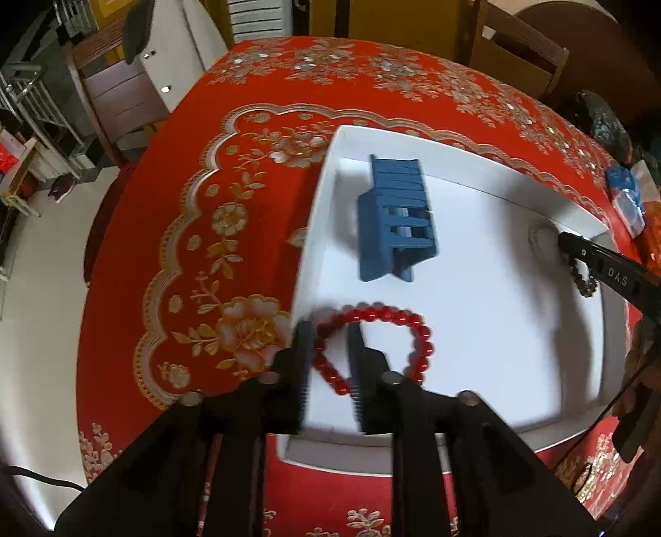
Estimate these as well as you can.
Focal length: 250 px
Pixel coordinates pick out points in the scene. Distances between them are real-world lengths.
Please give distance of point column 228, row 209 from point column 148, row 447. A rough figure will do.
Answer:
159 millimetres
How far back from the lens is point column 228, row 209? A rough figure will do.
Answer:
171 millimetres
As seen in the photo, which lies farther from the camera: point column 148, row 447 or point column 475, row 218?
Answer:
point column 475, row 218
